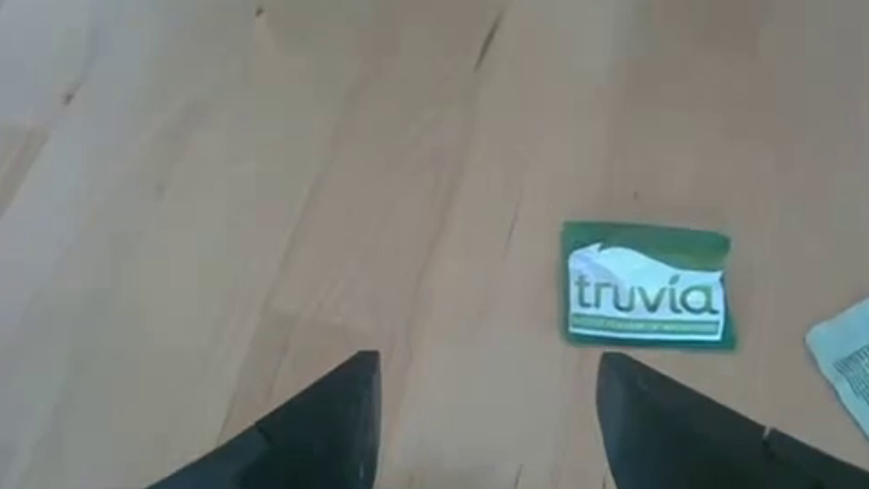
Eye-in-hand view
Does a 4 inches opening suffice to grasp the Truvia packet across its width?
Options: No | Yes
Yes
